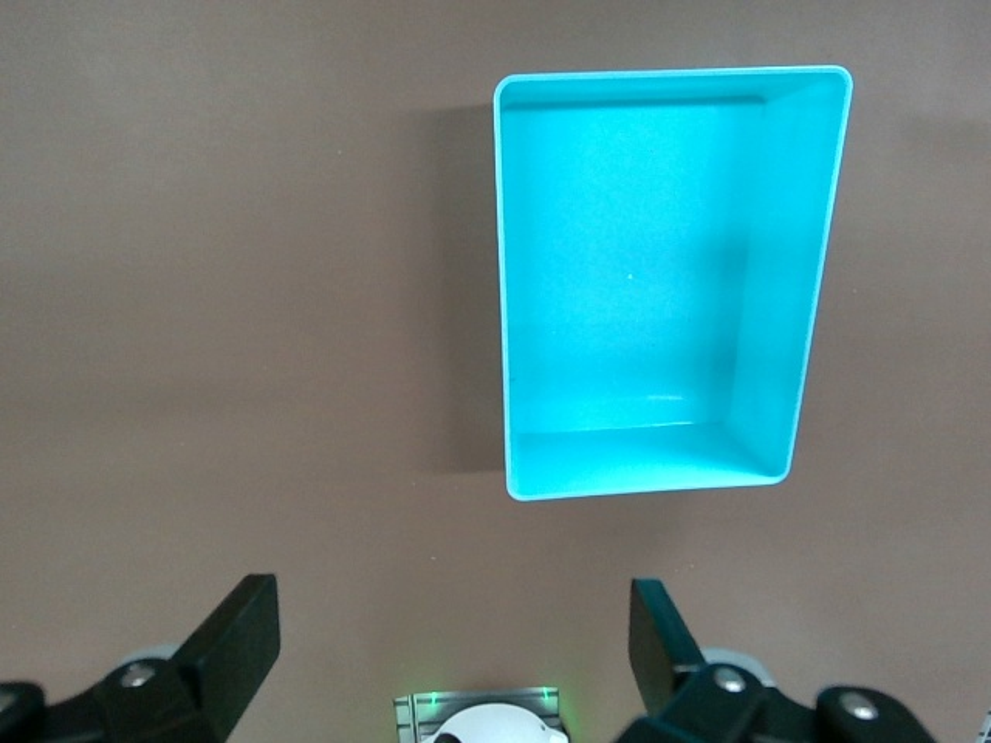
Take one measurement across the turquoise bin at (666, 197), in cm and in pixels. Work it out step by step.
True size ≈ 25.6 cm
Edge pixels: (500, 287), (819, 279)
Size in the image = √((819 - 500)² + (287 - 279)²) = 319 px
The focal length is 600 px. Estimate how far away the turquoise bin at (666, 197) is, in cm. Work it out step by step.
Depth = focal length · true size / size in the image = 600 · 25.6 / 319 = 48.2 cm
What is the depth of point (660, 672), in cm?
12.0
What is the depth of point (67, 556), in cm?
60.5
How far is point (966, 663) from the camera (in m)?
0.74
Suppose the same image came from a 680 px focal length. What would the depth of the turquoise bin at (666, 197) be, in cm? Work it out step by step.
Depth = focal length · true size / size in the image = 680 · 25.6 / 319 = 54.6 cm
